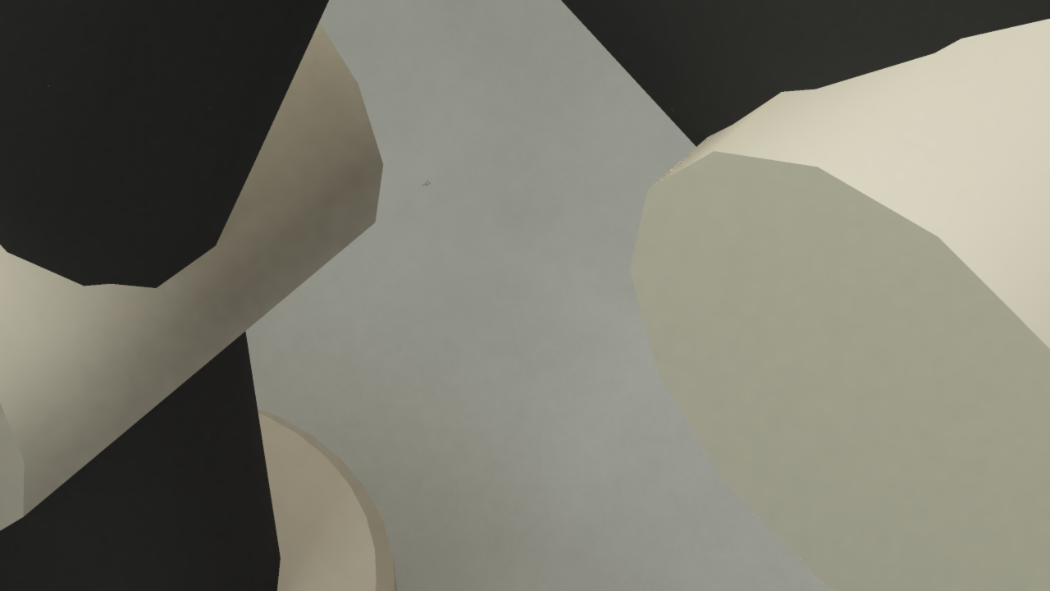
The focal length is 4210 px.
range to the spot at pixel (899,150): 59.0 cm
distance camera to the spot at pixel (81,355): 82.9 cm
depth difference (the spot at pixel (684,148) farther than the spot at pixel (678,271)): 47.2 cm
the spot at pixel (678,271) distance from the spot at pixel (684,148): 47.4 cm
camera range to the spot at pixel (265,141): 85.0 cm
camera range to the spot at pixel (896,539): 63.5 cm
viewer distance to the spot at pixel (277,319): 107.1 cm
